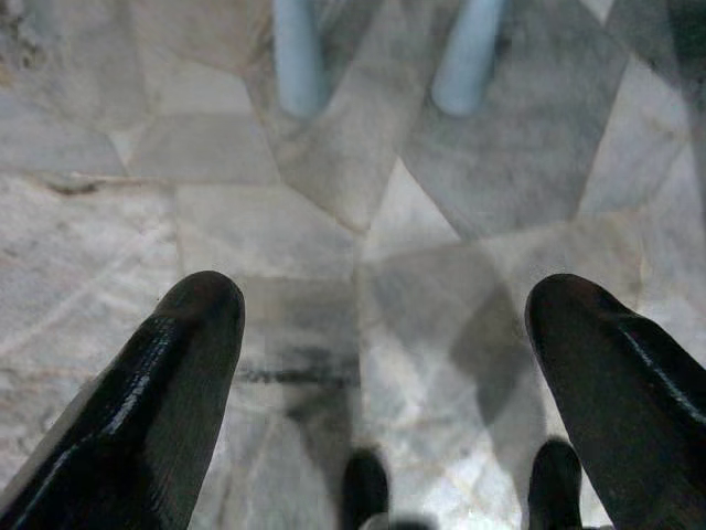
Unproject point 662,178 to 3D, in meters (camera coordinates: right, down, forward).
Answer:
(0.516, -0.151, 0.758)

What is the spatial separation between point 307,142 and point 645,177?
0.577 meters

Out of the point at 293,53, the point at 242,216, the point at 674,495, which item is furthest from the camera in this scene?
the point at 242,216

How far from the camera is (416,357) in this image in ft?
2.279

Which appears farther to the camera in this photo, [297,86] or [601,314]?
[297,86]

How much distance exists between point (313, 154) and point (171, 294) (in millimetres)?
700

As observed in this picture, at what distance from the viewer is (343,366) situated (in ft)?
2.269

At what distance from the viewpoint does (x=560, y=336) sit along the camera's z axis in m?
0.089

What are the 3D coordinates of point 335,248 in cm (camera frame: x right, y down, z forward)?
(-3.5, -3.0, 72.8)

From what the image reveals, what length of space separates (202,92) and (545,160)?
608mm

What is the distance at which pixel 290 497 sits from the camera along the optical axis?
657mm

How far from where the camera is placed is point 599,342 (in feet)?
0.249

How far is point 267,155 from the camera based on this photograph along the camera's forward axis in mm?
761

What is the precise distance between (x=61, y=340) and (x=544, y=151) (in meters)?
0.847

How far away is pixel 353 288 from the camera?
0.715 metres

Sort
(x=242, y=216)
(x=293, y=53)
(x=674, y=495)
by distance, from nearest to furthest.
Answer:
1. (x=674, y=495)
2. (x=293, y=53)
3. (x=242, y=216)

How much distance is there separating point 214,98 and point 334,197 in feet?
0.934

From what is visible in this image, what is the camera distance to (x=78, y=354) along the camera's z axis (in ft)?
2.301

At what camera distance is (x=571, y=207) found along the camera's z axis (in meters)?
0.745

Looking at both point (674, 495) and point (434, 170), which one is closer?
point (674, 495)

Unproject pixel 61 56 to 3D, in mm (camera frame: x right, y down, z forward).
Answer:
(-538, -383, 812)

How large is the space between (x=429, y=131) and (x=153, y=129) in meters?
0.478

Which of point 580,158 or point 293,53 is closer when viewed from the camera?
point 293,53
